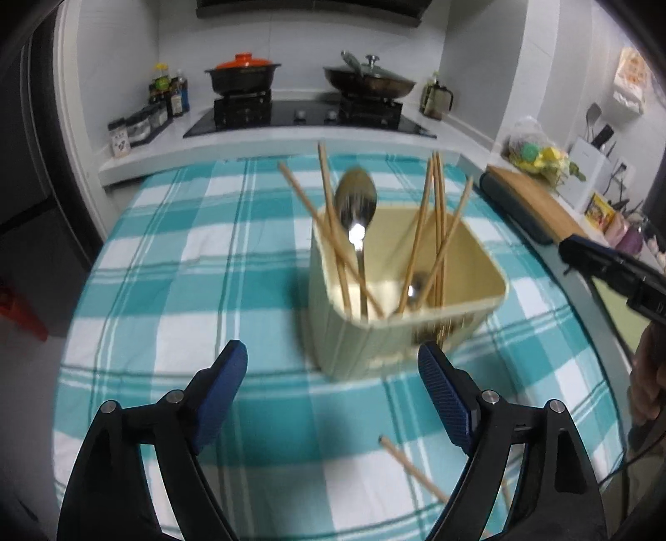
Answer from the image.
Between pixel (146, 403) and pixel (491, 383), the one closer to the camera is pixel (146, 403).
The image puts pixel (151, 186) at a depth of 46.0 cm.
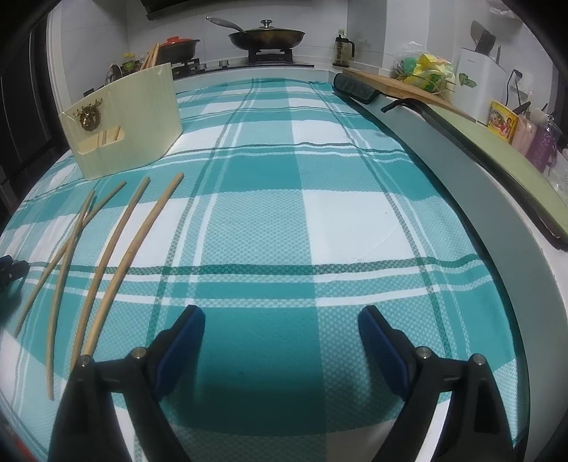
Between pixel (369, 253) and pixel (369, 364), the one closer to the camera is pixel (369, 364).
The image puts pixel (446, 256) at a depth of 13.5 cm.
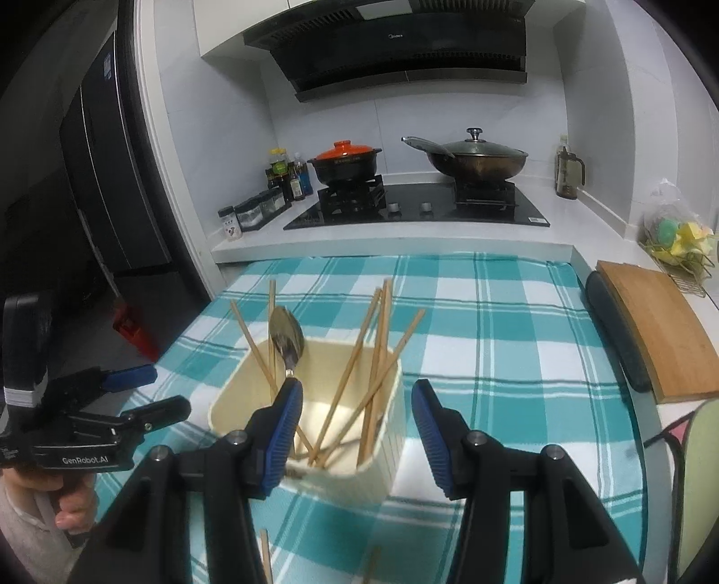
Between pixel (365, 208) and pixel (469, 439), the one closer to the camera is pixel (469, 439).
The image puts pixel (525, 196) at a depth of 71.3 cm.
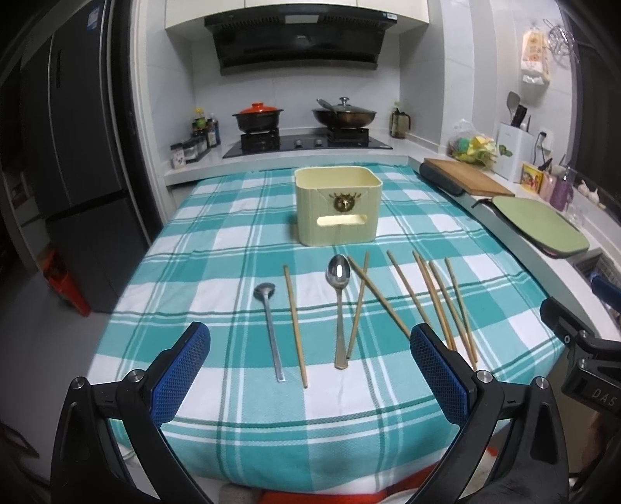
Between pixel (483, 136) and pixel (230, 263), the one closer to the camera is pixel (230, 263).
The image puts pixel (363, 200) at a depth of 41.7 cm.
